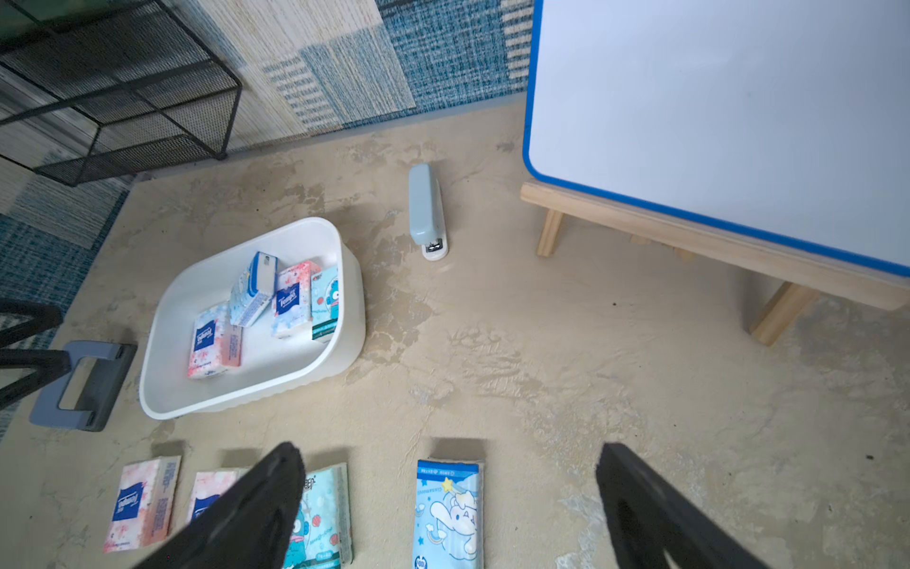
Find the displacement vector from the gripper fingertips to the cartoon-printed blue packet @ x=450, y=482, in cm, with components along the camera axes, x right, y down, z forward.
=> (0.0, 9.8, 15.8)
